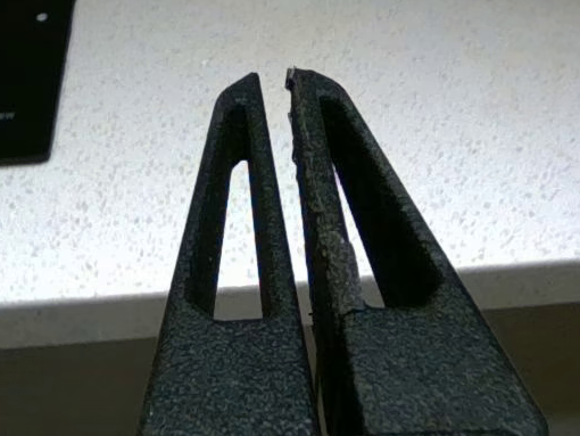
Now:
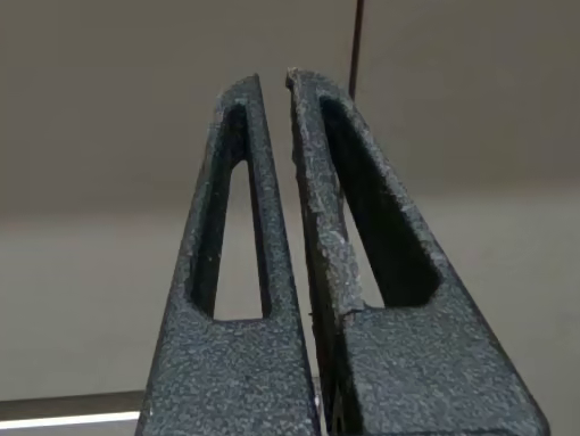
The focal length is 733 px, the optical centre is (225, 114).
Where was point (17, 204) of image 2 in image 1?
out of view
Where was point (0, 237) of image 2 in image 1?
out of view
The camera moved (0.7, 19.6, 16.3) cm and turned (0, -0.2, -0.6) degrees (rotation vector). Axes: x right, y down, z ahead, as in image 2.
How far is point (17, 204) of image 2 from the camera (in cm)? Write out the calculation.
Match in image 1: out of view, so can't triangulate
Depth by eye ≈ 35.7 cm
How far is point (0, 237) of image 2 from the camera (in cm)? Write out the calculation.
Match in image 1: out of view, so can't triangulate
Depth by eye ≈ 36.9 cm
